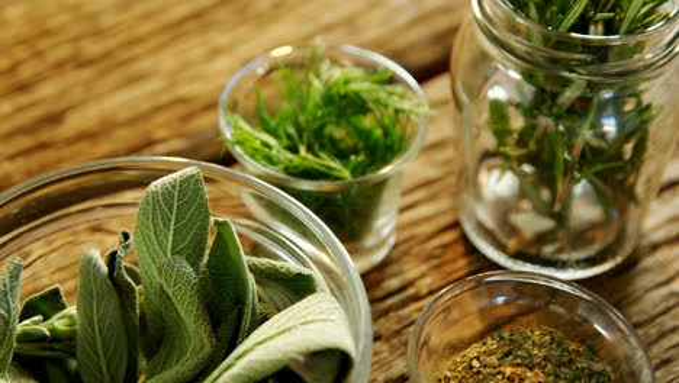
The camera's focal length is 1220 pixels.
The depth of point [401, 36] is 46 centimeters.
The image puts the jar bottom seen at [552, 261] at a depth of 39 centimeters.
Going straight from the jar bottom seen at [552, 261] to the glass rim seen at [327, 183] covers 8 centimeters.
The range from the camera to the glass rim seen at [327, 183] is 37 centimeters.
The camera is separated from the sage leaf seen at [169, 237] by 30 centimeters.
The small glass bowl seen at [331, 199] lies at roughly 38 centimeters from the camera.
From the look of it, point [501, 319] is 36 centimeters from the camera.
